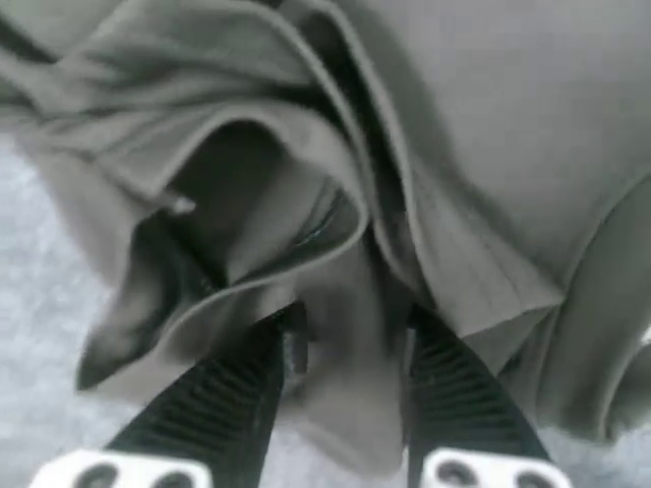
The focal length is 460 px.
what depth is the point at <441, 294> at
about 0.114 m
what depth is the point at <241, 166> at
about 0.121 m
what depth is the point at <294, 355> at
about 0.121 m
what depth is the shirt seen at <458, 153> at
about 0.118 m
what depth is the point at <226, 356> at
about 0.105 m
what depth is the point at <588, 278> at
about 0.115 m
